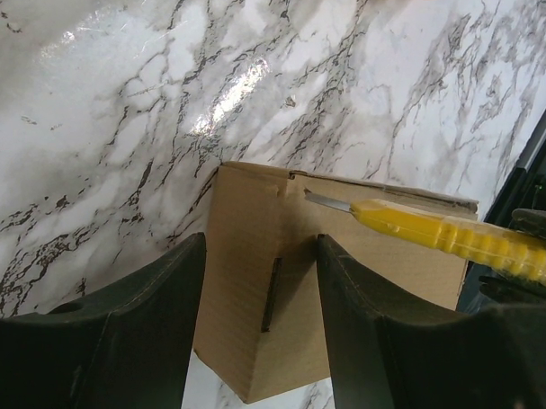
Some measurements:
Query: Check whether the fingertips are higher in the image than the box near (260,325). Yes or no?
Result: yes
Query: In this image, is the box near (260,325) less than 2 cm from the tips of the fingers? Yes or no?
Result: no
